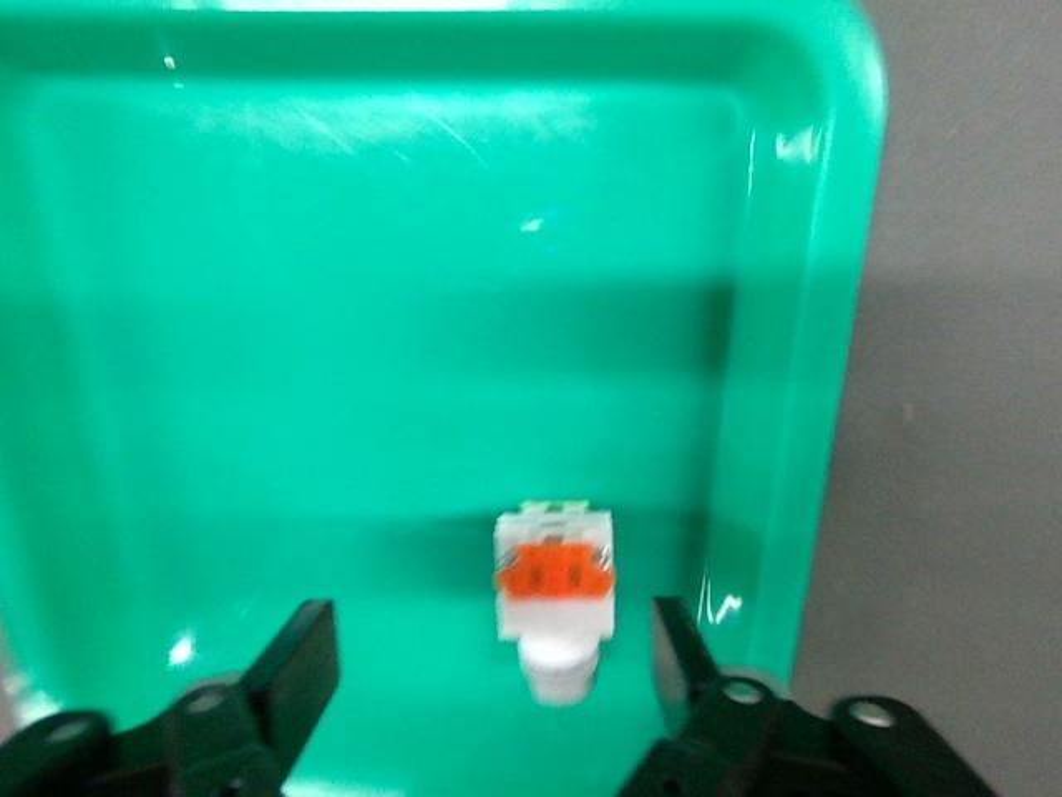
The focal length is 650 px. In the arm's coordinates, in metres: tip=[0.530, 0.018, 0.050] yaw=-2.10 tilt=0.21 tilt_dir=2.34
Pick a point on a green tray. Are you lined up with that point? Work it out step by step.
Green tray: pixel (359, 283)
Going straight down, the gripper lands at: (507, 583)
Gap right in the image ≈ -0.044 m
Gap up in the image ≈ 0.088 m
Image right, in the arm's axes = (cos(yaw), sin(yaw)) = (cos(-2.10), sin(-2.10)) = (-0.505, -0.863)
Image up, in the arm's axes = (-sin(yaw), cos(yaw)) = (0.863, -0.505)
Move = gap right * image right + gap up * image up = -0.044 * (-0.505, -0.863) + 0.088 * (0.863, -0.505) = (0.098, -0.006) m
Target = tip + move = (0.530, 0.018) + (0.098, -0.006) = (0.628, 0.012) m
Distance to move = sqrt(0.098^2 + (-0.006)^2) = 0.098 m
Lined up (within 0.02 m)? 0.098 >= 0.02, so no
